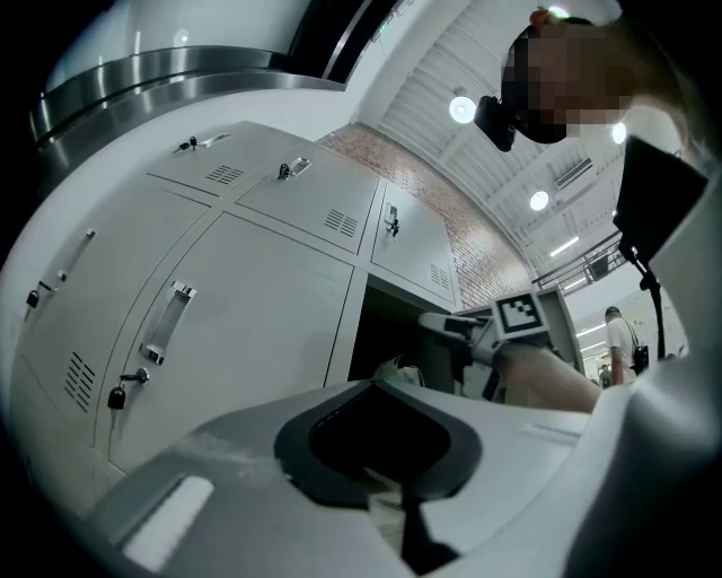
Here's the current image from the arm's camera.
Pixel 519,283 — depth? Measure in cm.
228.3 cm.

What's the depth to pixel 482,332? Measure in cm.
19.5 cm.

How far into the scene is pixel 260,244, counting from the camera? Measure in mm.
247 mm.

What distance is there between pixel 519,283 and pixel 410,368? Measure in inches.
126.0 in.

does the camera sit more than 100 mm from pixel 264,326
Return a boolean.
True

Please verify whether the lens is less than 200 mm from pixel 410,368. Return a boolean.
False

